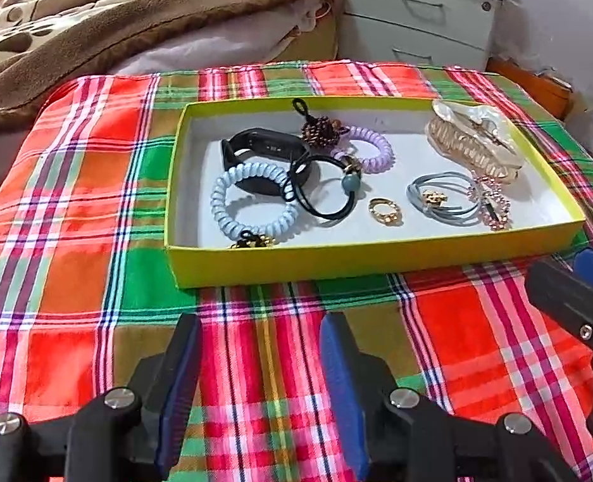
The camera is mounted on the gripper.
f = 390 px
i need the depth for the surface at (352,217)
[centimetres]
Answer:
24.8 cm.
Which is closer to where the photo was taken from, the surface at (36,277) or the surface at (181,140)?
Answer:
The surface at (36,277).
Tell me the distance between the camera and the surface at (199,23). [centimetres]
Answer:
53.0 cm.
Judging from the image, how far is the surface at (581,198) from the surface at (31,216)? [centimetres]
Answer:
45.4 cm.
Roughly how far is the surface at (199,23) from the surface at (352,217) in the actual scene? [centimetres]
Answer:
47.0 cm.
